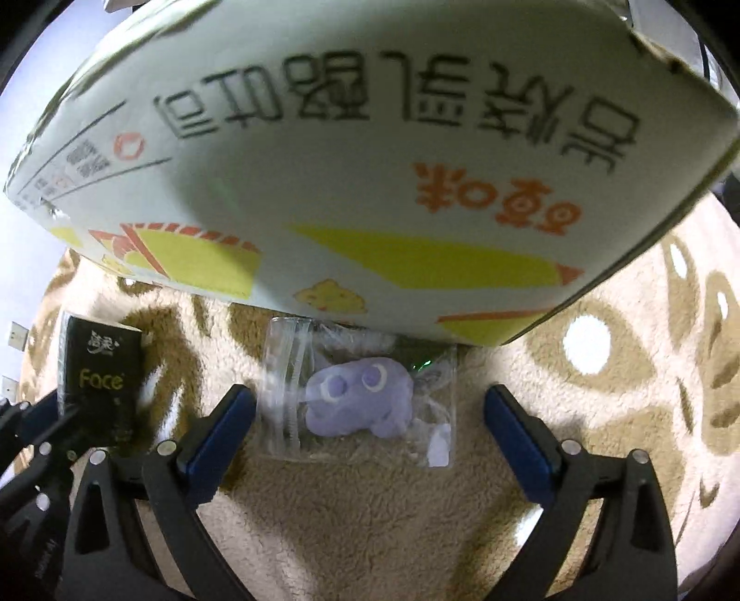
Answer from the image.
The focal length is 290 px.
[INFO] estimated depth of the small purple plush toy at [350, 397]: 10.0cm
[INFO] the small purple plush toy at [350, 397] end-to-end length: 4.0cm
